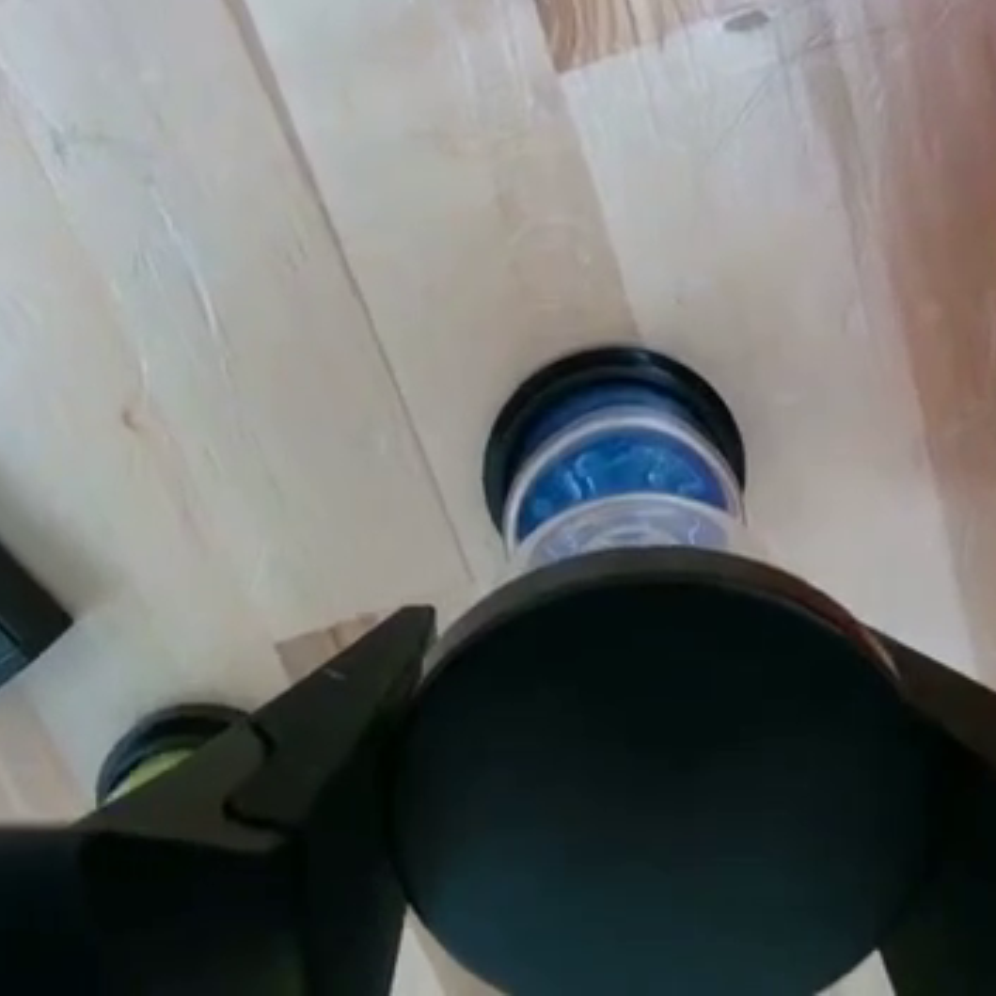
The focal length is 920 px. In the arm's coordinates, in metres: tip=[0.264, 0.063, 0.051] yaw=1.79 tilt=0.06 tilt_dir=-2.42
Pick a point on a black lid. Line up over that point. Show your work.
Black lid: at (664, 785)
Where the gripper would land: (627, 652)
Offset right in the picture: about 0.001 m
Offset up in the picture: about 0.008 m (as if seen from straight overhead; perspective puts the point's pixel below the landing spot)
Picture right, in the arm's axes = (cos(yaw), sin(yaw)) = (cos(1.79), sin(1.79)) = (-0.217, 0.976)
Picture up, in the arm's axes = (-sin(yaw), cos(yaw)) = (-0.976, -0.217)
Move = offset right * picture right + offset up * picture up = 0.001 * (-0.217, 0.976) + 0.008 * (-0.976, -0.217) = (-0.008, -0.001) m
Goal = tip + move = (0.264, 0.063) + (-0.008, -0.001) = (0.256, 0.062) m
Distance to move = sqrt((-0.008)^2 + (-0.001)^2) = 0.008 m
Lined up before the move (within 0.02 m)? 0.008 < 0.02, so yes
